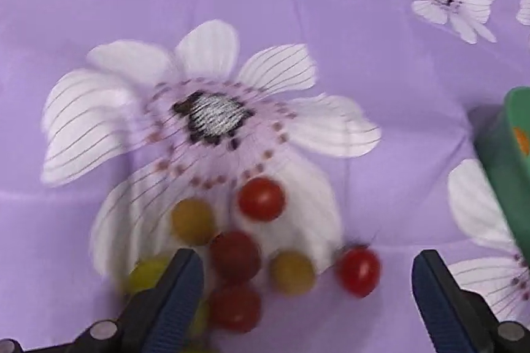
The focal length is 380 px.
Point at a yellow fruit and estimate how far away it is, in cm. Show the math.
Position in the image: (193, 219)
Edges: (170, 221), (215, 221)
Span in pixels = 215 − 170 = 45 px
True span ≈ 2.5 cm
Distance = focal length × true span / span in pixels = 380 × 2.5 / 45 = 21.1 cm
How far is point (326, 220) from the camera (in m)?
0.248
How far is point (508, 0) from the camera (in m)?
0.617
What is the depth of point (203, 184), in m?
0.221
